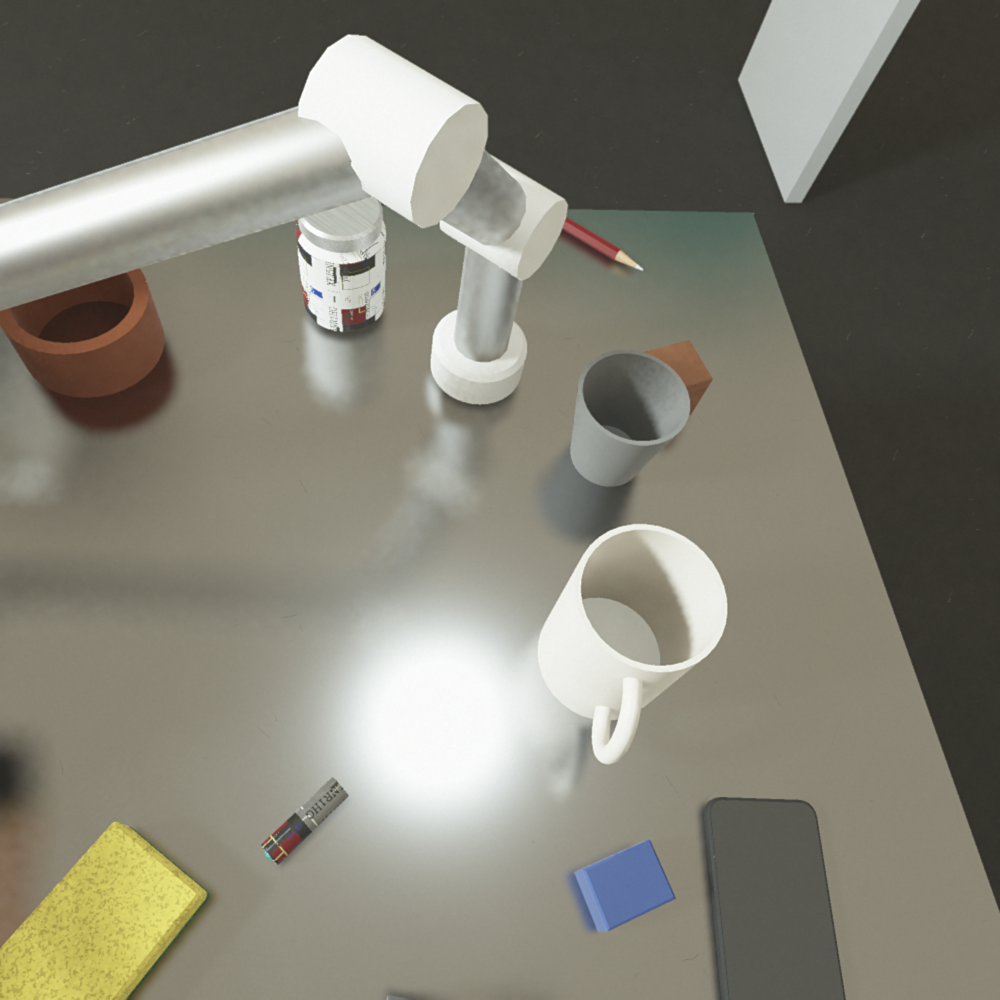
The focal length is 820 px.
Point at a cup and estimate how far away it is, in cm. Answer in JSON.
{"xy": [627, 411], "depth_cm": 58.6}
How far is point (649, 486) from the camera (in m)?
0.59
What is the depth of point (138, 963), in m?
0.39
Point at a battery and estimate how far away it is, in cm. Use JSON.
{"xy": [304, 821], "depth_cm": 44.2}
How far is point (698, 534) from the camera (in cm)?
57.4
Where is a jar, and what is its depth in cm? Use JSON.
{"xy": [343, 264], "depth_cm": 54.5}
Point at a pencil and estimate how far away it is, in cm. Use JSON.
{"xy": [597, 243], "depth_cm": 68.1}
